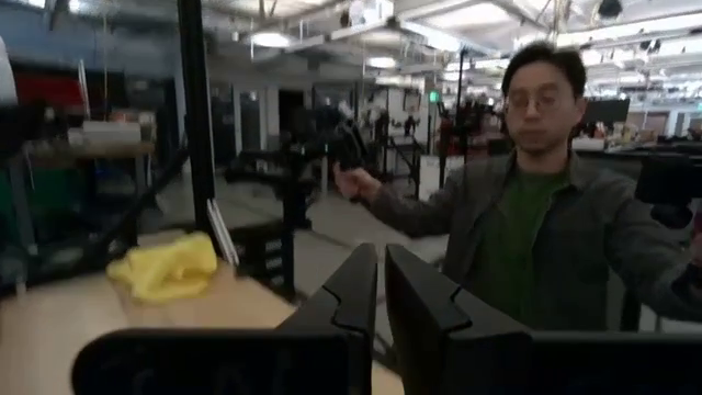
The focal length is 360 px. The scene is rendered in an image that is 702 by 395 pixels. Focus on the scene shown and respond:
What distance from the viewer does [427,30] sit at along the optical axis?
538.9cm

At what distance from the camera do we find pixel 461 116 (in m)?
4.148

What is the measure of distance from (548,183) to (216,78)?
5280mm

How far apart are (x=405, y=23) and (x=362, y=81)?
3.398 feet

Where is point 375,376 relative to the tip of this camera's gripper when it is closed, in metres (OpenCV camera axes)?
(0.014, 0.175, 0.281)

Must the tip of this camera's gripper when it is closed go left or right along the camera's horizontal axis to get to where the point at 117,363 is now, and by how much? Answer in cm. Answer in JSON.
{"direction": "left", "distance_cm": 3.3}

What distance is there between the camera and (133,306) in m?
0.543

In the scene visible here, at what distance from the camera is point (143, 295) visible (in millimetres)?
562

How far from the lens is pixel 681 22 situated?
4.569 m

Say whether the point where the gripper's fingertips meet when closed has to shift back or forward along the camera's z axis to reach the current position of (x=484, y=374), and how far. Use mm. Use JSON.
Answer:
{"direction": "back", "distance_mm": 63}

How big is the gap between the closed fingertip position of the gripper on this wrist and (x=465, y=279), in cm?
81.2

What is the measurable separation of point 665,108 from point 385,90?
147.72 inches

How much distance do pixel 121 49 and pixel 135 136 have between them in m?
2.810

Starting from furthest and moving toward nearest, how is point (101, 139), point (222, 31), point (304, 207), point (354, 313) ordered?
point (222, 31)
point (101, 139)
point (304, 207)
point (354, 313)

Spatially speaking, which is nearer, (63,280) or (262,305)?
(262,305)

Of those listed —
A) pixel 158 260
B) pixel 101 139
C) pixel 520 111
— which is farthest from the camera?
pixel 101 139

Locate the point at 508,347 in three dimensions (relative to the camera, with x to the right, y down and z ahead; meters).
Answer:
(0.018, 0.017, 0.042)

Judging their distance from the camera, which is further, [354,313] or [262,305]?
[262,305]

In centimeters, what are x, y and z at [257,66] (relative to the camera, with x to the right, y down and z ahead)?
(-144.8, -202.7, 530.9)

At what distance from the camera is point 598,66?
16.066ft

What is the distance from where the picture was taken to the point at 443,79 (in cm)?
547.5

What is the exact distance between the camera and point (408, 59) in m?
5.479

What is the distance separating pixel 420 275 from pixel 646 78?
6.322 m

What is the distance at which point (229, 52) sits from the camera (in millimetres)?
5159

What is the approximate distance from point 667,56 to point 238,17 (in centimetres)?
594.0

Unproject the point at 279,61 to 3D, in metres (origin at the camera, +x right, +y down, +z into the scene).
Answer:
(-1.130, -2.114, 5.365)

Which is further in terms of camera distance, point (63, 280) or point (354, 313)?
point (63, 280)
